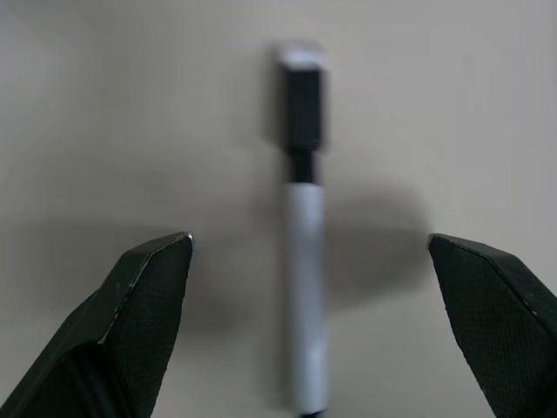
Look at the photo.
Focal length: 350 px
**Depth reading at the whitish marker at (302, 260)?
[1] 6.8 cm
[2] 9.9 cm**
2

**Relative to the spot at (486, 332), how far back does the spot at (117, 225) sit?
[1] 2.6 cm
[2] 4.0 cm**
1

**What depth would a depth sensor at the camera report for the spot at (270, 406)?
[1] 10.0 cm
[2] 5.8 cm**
1

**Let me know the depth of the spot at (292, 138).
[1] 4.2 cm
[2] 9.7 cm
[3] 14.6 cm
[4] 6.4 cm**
2

